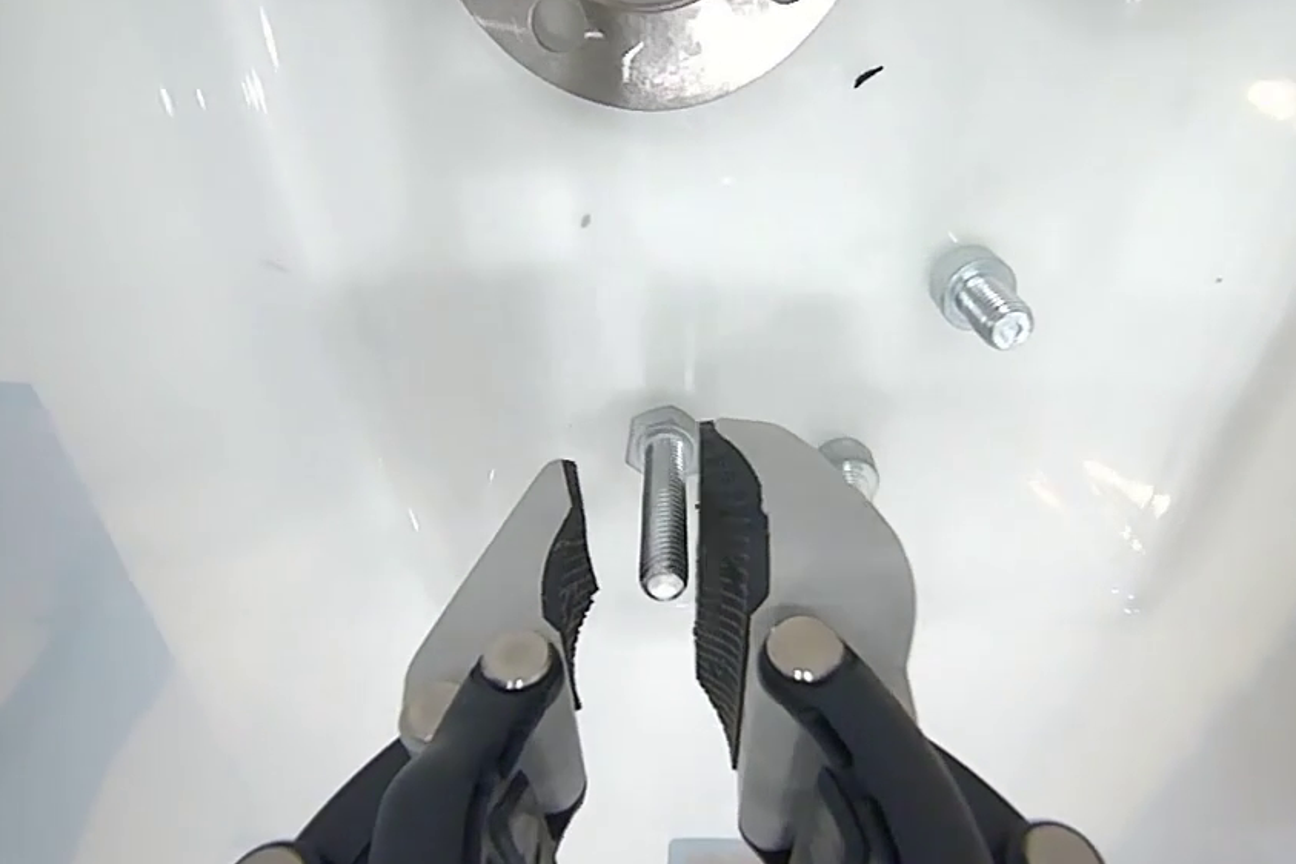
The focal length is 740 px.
If air were blown at the bolt at pixel column 972, row 285 from the outside inward toward the photo's middle, which way would the bolt at pixel column 972, row 285 be pushed, right or left?
Answer:
left
If the camera swivels sideways, in which direction, right or left, does the bolt at pixel column 972, row 285 get centred before it is lost?
Answer:
right
